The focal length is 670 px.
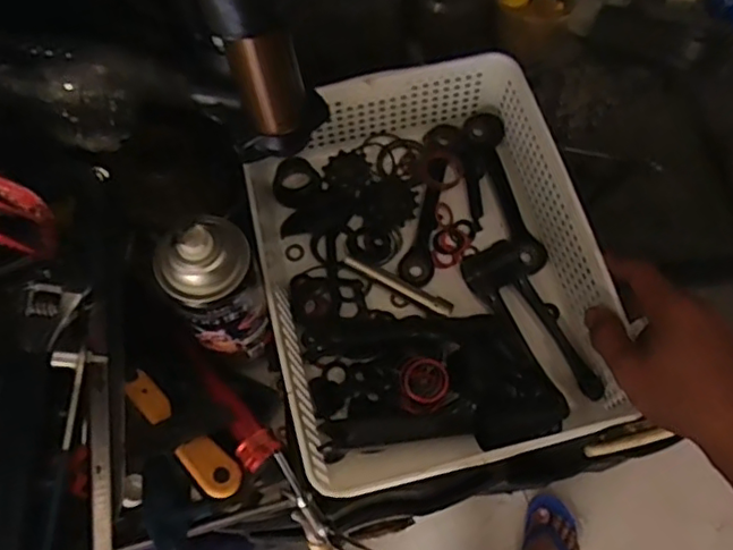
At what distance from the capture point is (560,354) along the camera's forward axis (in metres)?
0.54

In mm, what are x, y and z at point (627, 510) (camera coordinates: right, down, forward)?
(506, 457, 1273)

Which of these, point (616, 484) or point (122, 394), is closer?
point (122, 394)

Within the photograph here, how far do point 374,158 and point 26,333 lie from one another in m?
0.32

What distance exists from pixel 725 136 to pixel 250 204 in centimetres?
52.2

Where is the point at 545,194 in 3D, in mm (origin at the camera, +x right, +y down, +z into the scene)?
(151, -68, 560)

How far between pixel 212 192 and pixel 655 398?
347 mm

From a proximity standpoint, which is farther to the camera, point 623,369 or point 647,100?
point 647,100

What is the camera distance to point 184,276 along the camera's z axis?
0.44 m

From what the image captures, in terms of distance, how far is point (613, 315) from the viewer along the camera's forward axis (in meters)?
0.48

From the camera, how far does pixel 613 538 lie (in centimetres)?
130.0

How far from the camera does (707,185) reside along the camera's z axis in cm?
62.8

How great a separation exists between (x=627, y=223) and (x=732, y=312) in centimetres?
12.5

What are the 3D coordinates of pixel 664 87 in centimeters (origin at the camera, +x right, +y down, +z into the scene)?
(30.4, -19.1, 67.6)

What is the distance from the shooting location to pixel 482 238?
1.942 ft

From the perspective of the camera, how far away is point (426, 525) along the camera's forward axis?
130.7cm

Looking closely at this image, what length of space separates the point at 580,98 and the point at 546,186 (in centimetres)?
16.4

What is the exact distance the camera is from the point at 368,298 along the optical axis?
1.882 ft

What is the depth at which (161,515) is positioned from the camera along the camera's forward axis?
0.50 meters

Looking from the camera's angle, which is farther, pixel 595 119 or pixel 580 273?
pixel 595 119

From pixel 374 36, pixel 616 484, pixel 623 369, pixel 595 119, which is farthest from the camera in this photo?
pixel 616 484

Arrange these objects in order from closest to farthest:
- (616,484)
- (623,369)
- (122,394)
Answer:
(623,369) → (122,394) → (616,484)

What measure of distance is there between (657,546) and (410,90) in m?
1.08
